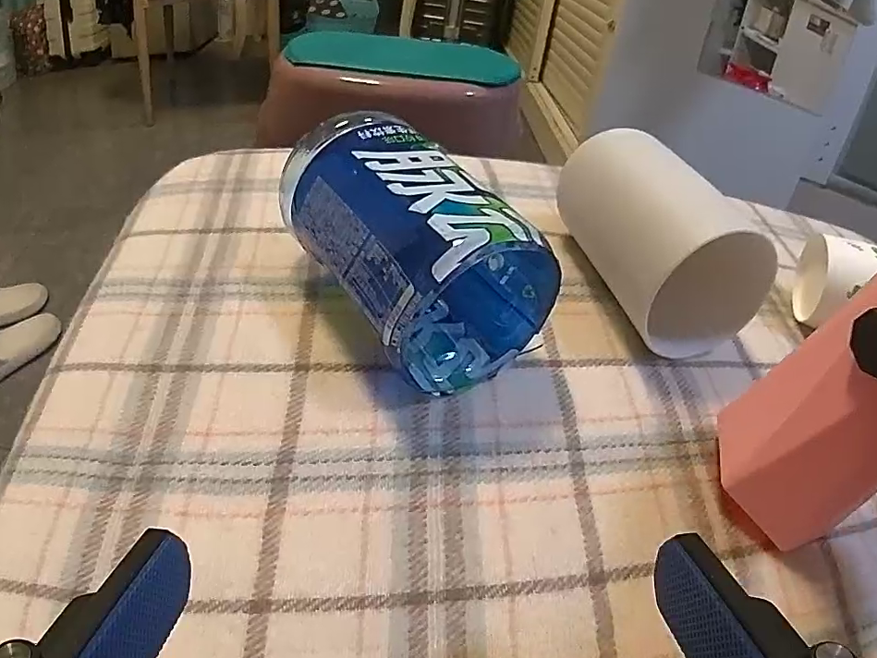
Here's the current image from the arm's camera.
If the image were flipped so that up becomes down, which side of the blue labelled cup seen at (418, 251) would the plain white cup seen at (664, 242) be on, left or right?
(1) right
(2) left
1
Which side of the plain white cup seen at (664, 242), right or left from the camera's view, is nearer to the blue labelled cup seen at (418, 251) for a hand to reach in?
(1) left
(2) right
1
